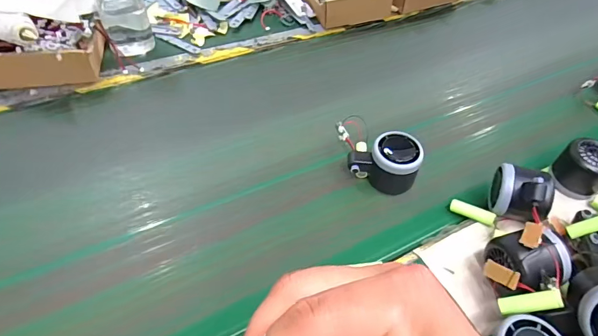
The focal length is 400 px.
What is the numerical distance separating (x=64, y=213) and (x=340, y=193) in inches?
11.82

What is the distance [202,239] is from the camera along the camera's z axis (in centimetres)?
44.6

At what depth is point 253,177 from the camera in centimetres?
48.8

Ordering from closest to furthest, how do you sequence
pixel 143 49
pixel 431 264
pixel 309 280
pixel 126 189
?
pixel 309 280, pixel 431 264, pixel 126 189, pixel 143 49

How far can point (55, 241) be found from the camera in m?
0.430

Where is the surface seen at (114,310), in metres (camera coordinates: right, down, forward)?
(-0.170, 0.132, 0.396)

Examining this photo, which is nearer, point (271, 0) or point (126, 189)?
point (126, 189)

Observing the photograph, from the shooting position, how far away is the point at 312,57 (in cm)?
64.0

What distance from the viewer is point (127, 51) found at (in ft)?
2.051

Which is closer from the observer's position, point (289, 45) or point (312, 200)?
point (312, 200)

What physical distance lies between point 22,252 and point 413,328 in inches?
16.84

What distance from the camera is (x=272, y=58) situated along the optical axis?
62.4 cm

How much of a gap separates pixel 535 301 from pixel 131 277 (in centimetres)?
37.2

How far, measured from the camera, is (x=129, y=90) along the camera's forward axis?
1.894 feet

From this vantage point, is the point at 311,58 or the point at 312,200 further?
the point at 311,58

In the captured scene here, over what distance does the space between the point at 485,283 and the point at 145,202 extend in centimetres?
36.7

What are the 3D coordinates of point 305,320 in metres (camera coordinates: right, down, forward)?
(0.002, 0.045, 0.121)

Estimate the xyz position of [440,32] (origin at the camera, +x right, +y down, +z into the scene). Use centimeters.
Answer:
(27.6, -26.4, 74.5)

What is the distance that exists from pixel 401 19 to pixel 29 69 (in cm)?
59.5

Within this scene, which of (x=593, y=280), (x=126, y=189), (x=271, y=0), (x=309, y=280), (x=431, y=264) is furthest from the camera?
(x=271, y=0)

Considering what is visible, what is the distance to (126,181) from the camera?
1.582ft

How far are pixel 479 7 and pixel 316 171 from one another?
0.576 m

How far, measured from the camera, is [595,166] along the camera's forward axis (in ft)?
1.409
